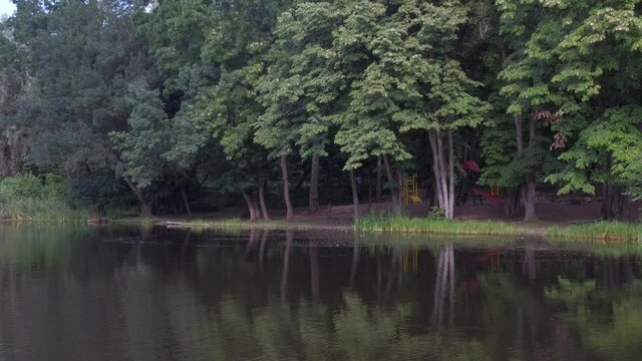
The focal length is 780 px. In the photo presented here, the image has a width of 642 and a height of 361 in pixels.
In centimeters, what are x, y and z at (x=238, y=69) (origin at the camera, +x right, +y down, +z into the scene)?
(-396, -530, 3738)

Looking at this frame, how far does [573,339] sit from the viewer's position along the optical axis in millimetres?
12484

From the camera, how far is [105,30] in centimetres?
4353

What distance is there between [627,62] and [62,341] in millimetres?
20855

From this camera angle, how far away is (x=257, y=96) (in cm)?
3581

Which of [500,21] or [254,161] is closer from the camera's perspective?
[500,21]

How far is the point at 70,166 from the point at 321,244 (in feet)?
63.7

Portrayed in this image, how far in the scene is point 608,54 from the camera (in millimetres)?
25859

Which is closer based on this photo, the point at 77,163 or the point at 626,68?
the point at 626,68

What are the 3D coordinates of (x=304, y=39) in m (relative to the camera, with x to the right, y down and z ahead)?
(-0.71, -6.01, 33.31)

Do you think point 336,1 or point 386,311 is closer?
point 386,311

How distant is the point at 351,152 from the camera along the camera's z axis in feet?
103

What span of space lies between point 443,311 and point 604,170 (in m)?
15.2

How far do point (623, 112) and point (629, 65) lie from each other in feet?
5.89

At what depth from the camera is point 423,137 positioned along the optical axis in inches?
1396

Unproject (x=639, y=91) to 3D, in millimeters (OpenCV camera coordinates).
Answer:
(11477, -3199, 28172)

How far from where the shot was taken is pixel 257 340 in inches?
500

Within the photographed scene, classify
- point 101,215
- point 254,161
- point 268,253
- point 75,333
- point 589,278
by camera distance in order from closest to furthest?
1. point 75,333
2. point 589,278
3. point 268,253
4. point 254,161
5. point 101,215

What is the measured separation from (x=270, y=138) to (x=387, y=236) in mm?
7431

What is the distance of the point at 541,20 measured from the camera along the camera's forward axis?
28.1 m

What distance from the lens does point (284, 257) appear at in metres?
24.3

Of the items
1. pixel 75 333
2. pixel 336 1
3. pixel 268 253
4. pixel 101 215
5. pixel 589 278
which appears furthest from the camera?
pixel 101 215

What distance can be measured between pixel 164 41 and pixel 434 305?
3066 cm
